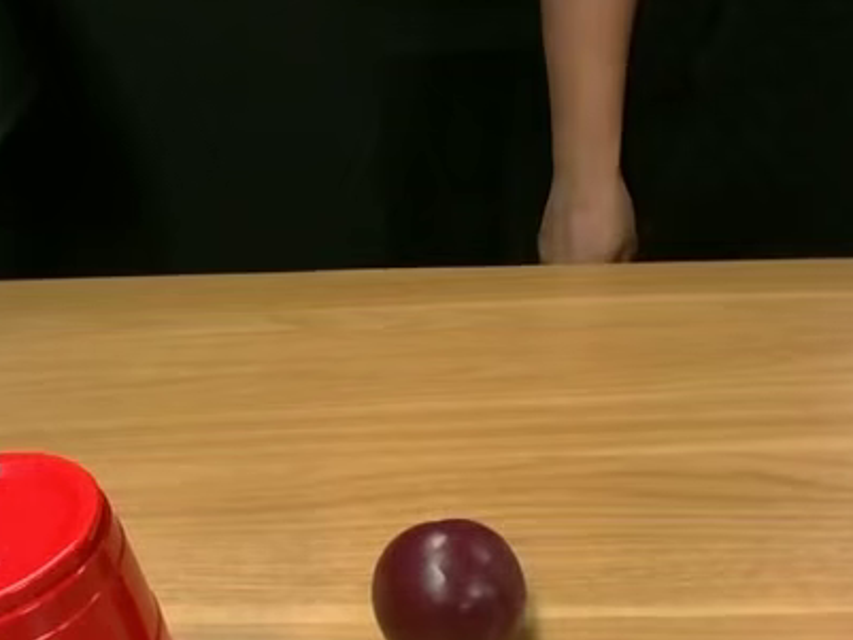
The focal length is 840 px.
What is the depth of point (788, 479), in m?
0.378
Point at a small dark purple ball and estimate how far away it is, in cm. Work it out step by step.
Position in the image: (449, 587)
Endpoints: (373, 596), (526, 596)
Size in the image = 526 - 373 = 153 px
Physical size ≈ 5.2 cm
Depth = focal length * physical size / size in the image = 840 * 5.2 / 153 = 28.5 cm
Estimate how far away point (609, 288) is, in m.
0.568
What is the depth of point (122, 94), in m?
0.602
